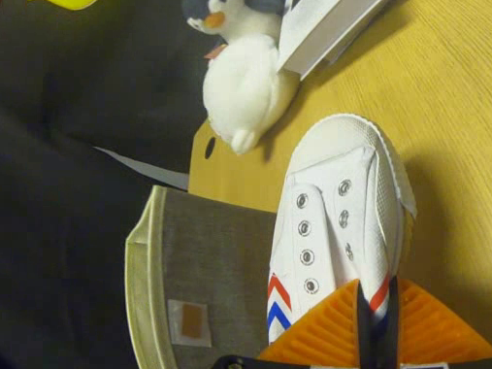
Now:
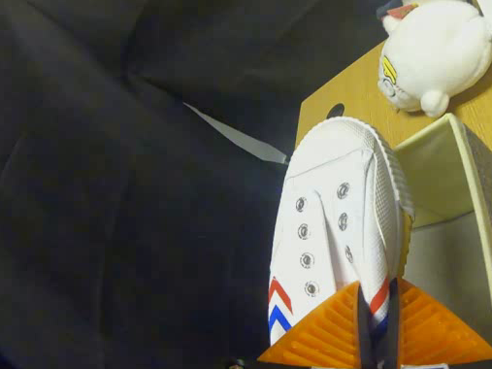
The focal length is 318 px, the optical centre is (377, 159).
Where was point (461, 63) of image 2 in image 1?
[253, 101]
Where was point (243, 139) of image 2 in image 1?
[161, 173]
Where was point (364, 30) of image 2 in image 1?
hidden
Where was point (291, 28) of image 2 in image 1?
[167, 69]
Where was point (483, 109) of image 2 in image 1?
[289, 138]
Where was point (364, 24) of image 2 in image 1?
hidden
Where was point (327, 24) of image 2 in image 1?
[195, 60]
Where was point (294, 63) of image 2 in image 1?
[179, 99]
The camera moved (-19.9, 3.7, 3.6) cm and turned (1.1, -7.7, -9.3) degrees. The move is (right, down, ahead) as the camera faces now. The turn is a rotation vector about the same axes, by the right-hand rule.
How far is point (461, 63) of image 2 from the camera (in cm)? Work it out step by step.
Same point in image 1: (253, 101)
Lens distortion: too large to triangulate
Depth by eye ~ 37.3 cm
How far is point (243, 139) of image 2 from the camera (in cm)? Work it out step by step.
Same point in image 1: (161, 173)
Lens distortion: too large to triangulate
Depth by eye ~ 101.7 cm
